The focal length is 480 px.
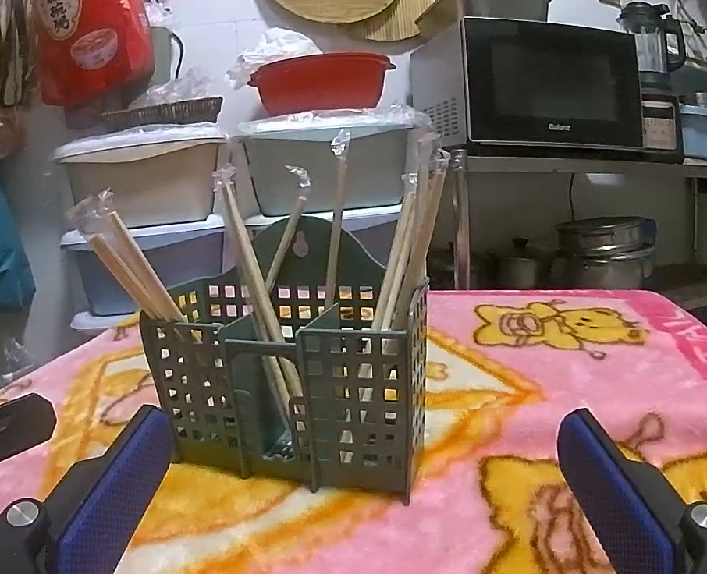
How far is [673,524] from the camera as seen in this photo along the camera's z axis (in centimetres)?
6.0

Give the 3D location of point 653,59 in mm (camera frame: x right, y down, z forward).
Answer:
(786, -598, 974)

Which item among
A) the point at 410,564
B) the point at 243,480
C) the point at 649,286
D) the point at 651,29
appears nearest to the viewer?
the point at 410,564

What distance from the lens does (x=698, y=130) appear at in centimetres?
103.7

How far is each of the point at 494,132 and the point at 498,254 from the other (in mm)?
404

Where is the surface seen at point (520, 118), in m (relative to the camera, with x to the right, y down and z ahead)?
(0.325, -0.330, 0.857)

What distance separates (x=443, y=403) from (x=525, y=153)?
2.218 feet

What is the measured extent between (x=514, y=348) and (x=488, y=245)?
85.2 cm

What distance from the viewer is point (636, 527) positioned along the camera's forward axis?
0.066 meters

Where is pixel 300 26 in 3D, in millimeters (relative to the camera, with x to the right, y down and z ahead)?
(-139, -663, 1087)

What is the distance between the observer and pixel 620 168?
92.4 centimetres

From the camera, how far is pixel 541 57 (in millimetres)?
827

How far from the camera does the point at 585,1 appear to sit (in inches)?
48.55

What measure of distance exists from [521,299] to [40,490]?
625 mm

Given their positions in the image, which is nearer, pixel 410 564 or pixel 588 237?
pixel 410 564

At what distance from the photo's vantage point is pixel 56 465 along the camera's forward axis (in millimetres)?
300

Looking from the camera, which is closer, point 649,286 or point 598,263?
point 598,263

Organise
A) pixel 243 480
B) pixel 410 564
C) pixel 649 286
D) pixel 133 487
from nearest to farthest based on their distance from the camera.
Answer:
pixel 133 487
pixel 410 564
pixel 243 480
pixel 649 286

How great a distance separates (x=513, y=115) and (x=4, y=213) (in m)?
1.173

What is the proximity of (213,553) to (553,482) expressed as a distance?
0.207 meters

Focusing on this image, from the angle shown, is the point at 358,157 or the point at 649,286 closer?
the point at 358,157

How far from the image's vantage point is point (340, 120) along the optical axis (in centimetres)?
80.5

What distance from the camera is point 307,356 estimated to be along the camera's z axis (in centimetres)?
26.4
